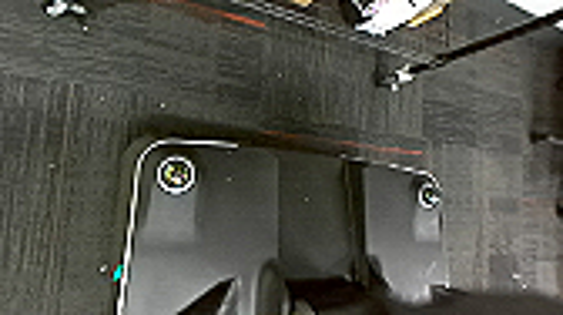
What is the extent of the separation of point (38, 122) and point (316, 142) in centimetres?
66.5

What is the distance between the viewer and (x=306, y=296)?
503mm

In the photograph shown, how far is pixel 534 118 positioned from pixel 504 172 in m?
0.368

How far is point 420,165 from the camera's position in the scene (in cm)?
108.3

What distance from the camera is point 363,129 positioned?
0.976 m

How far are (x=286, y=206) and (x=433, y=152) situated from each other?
0.795 m

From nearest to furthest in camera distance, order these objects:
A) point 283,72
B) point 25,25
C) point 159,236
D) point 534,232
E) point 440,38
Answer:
point 159,236 < point 25,25 < point 283,72 < point 440,38 < point 534,232

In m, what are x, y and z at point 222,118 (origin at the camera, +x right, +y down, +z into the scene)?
(-0.140, -0.120, 0.767)

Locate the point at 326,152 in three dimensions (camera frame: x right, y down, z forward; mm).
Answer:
(149, -41, 909)

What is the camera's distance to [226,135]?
2.523ft

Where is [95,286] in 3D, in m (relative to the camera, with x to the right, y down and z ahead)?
(-0.384, 0.255, 0.630)

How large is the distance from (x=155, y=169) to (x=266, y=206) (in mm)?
188

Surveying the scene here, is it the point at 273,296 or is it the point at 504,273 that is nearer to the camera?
the point at 273,296

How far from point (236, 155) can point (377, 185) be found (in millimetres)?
313

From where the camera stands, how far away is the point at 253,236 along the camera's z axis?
0.497m

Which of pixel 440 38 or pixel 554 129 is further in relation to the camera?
pixel 554 129

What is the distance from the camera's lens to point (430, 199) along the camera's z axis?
0.674 m

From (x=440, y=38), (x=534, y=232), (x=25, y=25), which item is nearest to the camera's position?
(x=25, y=25)

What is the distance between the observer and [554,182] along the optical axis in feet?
4.907

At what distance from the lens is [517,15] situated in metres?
1.264

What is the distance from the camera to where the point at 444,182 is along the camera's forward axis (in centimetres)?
113.5

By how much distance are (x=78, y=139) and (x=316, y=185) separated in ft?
1.658

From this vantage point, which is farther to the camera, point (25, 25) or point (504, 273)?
point (504, 273)
